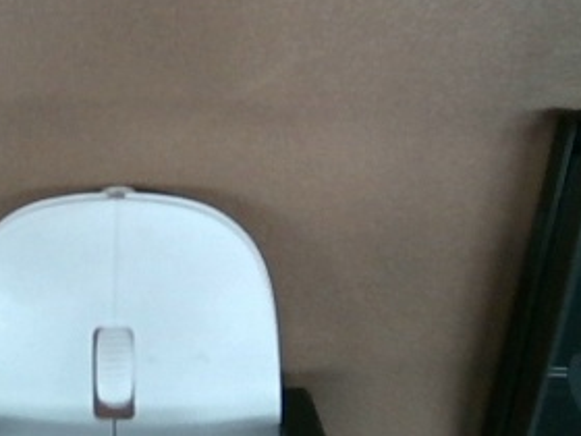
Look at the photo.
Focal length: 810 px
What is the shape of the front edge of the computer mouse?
A rounded curve.
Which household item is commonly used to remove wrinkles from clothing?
An iron is commonly used to remove wrinkles from clothing.
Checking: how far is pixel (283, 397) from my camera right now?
15.7 cm.
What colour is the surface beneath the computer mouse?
The surface is brown.
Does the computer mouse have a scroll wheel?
Yes, the computer mouse has a scroll wheel.
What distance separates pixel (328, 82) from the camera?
14.1 cm.
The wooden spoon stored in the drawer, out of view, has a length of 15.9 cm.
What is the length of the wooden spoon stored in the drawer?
The wooden spoon has a length of 15.9 cm.
